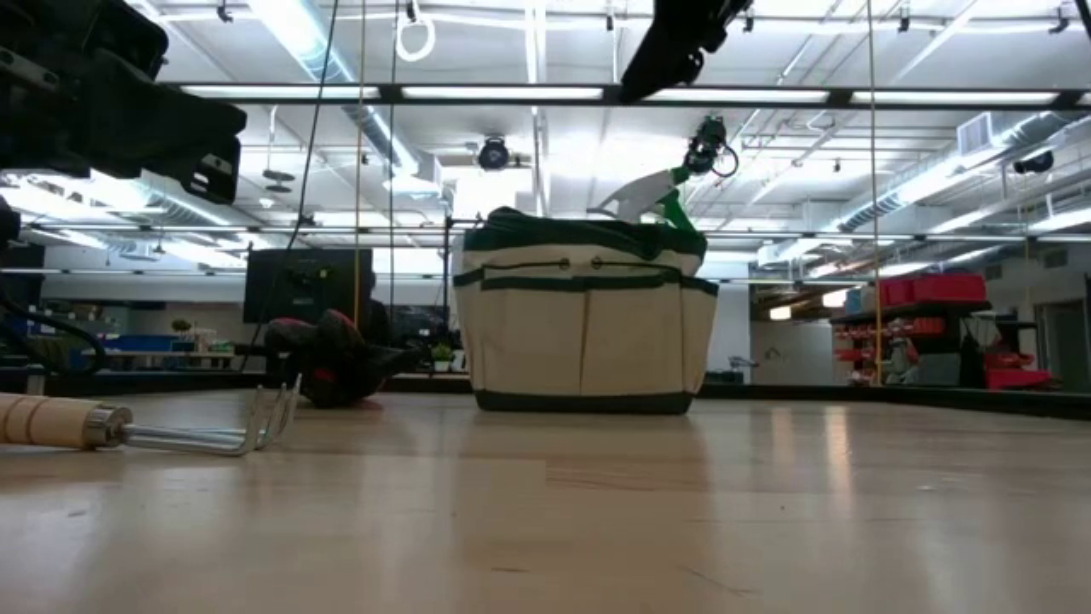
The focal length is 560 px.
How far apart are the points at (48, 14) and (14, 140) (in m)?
0.081
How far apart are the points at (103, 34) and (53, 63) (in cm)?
3.7
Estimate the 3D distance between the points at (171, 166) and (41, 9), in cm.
14.5
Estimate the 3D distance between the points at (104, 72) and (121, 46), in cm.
5.9
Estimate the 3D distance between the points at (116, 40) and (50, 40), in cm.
3.5
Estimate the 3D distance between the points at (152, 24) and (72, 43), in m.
0.054
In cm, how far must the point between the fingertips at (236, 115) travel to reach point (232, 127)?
0.8
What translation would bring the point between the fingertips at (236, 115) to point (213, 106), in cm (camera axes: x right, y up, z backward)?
-1.0, 0.3, 0.7
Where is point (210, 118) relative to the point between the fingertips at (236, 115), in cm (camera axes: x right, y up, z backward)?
-1.1, -0.5, 0.8
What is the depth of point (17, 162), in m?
0.365
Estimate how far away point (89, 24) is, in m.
0.345
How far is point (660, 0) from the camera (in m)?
0.454
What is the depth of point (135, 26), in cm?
37.0
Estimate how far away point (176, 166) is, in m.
0.367
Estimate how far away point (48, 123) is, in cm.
33.5
